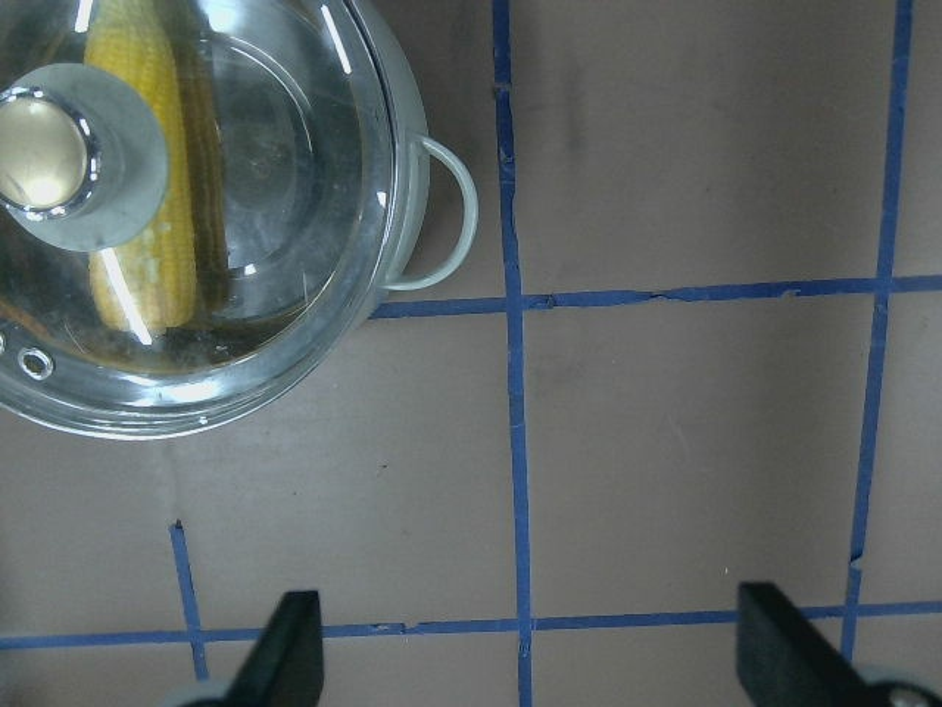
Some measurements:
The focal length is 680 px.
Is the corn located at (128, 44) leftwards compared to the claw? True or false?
true
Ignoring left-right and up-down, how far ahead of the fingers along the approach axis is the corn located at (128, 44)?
Still 18.9 cm.
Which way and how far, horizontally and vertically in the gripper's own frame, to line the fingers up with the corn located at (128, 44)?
Move 18.1 cm left and 19.2 cm up.
